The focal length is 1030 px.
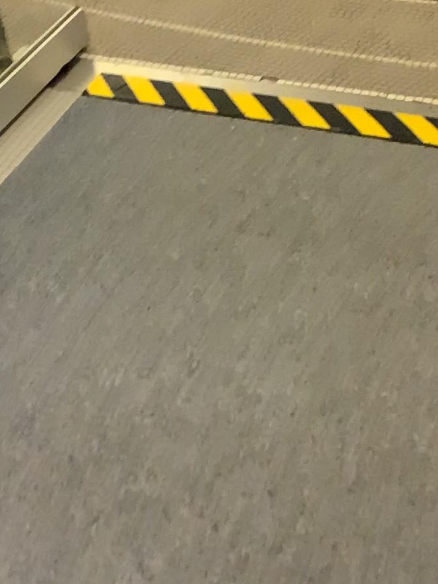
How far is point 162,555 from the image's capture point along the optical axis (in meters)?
1.60

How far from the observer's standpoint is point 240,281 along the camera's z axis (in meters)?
2.02

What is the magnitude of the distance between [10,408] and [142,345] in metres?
0.26

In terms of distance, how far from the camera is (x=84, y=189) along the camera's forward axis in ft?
7.51

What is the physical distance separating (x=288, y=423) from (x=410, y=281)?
0.40 metres

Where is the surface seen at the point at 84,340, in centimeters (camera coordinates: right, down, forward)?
(-25, 9, 195)

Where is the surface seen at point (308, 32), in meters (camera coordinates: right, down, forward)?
(0.24, -0.68, 2.67)

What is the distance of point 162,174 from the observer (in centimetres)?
230

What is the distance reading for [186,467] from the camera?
5.62 ft

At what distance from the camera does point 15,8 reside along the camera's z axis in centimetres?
293

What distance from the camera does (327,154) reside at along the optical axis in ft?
7.51

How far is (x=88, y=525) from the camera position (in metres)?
1.65

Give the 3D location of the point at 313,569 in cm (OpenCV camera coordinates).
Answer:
(14, 40, 155)

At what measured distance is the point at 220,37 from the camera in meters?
2.70
